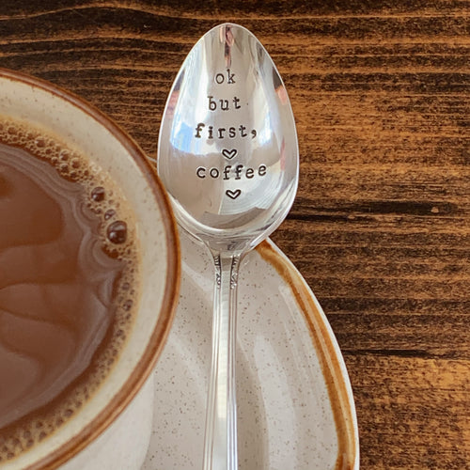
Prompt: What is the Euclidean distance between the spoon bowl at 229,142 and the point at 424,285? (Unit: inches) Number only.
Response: 2.3

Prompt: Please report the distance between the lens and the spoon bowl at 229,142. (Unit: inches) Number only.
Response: 8.3

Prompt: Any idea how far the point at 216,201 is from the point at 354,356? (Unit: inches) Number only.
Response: 1.9

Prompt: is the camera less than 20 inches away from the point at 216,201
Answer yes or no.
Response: Yes.

